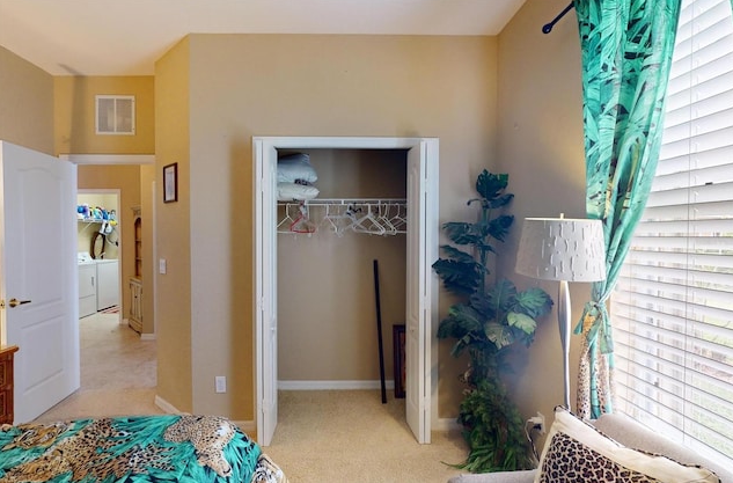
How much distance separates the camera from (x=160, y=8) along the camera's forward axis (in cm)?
224

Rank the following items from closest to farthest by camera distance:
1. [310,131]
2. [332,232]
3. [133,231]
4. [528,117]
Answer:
[528,117] → [310,131] → [332,232] → [133,231]

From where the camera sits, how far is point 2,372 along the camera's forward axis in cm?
200

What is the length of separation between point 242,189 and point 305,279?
3.36ft

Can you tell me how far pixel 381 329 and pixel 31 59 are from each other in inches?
146

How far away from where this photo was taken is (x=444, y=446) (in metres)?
2.39

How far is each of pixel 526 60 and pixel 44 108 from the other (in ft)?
12.8

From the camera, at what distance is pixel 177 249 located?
105 inches

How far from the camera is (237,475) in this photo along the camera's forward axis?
1.25 m

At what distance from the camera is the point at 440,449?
2.35 meters

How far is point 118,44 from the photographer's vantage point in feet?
8.61

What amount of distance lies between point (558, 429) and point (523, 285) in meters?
1.18

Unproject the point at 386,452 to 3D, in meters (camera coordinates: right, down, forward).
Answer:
(0.13, 1.38, 2.32)

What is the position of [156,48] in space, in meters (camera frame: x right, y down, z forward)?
(-1.60, -1.47, 2.69)

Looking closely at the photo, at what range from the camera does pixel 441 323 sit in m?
2.29

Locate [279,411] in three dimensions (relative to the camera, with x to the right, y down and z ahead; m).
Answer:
(-0.69, 1.35, 2.80)

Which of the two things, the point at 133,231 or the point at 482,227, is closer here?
the point at 482,227

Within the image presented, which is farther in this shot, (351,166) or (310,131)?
(351,166)

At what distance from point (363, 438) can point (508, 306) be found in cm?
138

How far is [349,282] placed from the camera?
3221 millimetres

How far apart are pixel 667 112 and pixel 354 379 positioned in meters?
2.86

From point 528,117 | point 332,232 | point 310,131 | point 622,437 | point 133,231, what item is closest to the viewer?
point 622,437

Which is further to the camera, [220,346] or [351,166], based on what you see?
[351,166]
